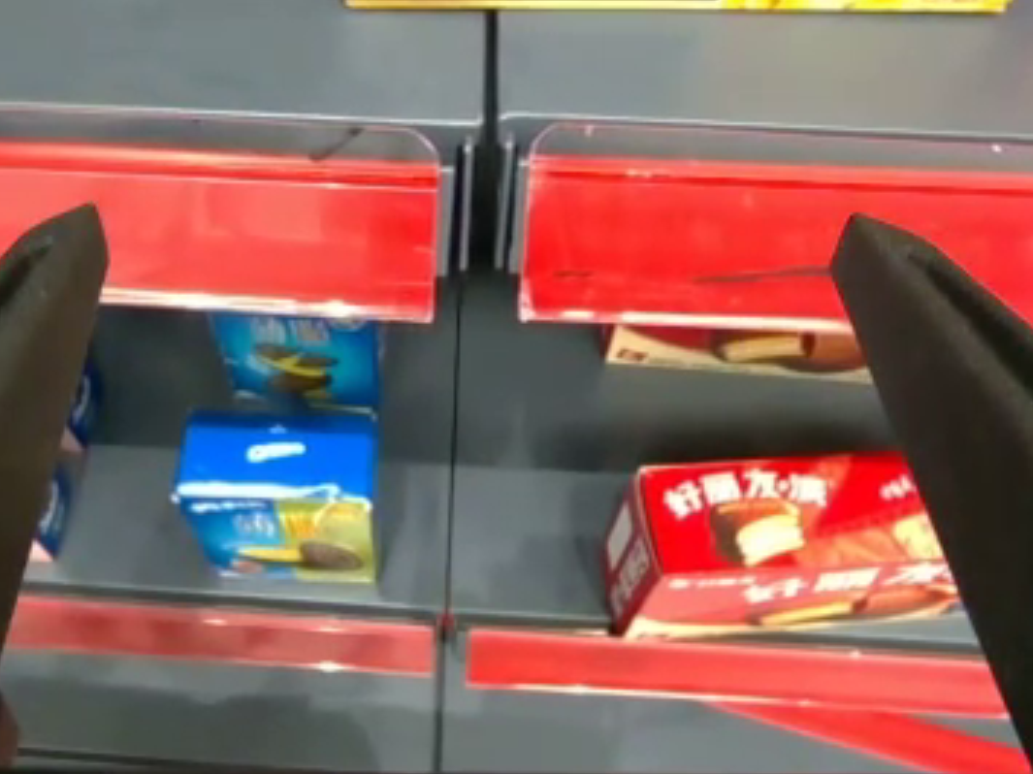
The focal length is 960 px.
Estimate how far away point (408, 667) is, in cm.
56.4
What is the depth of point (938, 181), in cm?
20.7
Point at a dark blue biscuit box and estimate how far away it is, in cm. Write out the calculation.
Position in the image: (274, 475)
Endpoints: (176, 497), (371, 497)
Size in pixels = 371 - 176 = 195 px
Physical size ≈ 9.7 cm
Depth = focal length × physical size / size in pixels = 960 × 9.7 / 195 = 47.8 cm
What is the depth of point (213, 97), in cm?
22.4
